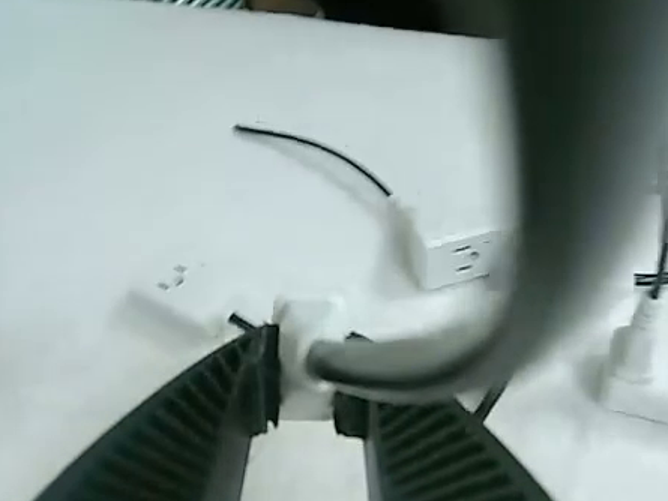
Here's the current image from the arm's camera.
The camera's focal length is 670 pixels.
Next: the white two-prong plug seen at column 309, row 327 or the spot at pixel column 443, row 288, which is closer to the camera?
white two-prong plug seen at column 309, row 327
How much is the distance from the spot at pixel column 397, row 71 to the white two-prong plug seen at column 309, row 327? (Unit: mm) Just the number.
336
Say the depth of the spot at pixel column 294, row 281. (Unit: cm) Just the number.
33.1
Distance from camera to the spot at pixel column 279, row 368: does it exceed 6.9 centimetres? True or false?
True
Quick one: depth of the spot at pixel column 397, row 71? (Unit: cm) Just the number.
43.1
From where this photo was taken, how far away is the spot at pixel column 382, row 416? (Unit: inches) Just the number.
4.1
